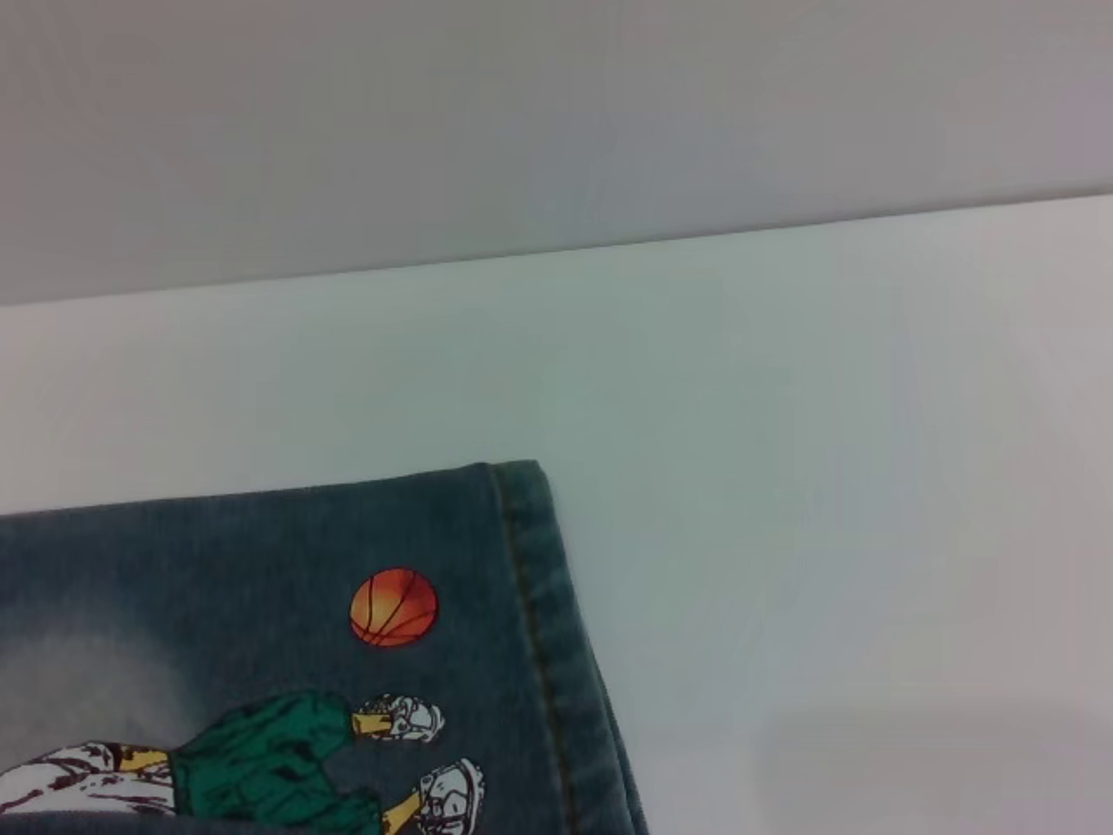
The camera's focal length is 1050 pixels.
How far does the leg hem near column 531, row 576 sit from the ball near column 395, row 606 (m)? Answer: about 0.044m
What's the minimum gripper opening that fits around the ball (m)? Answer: about 0.028m
